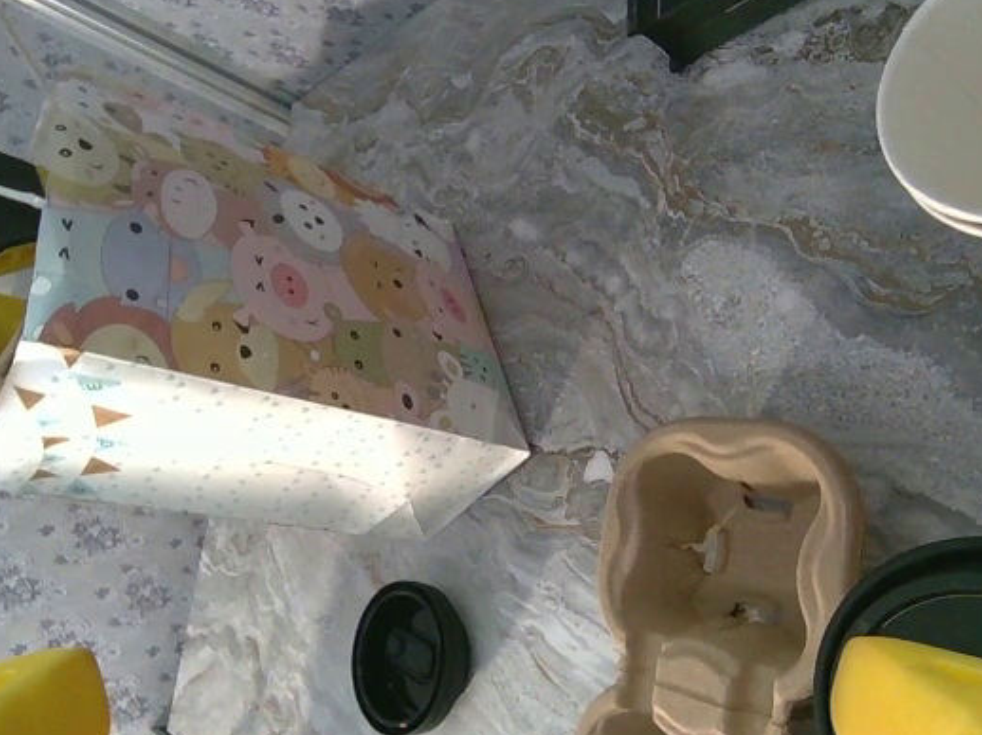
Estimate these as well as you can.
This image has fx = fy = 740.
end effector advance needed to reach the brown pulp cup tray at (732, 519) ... 0.204 metres.
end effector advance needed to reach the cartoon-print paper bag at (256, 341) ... 0.250 metres.
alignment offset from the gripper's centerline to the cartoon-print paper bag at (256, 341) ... Left by 0.095 metres, then down by 0.050 metres.
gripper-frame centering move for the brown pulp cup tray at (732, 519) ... Right by 0.119 metres, then down by 0.117 metres.
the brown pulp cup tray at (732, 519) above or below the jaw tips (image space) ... Above.
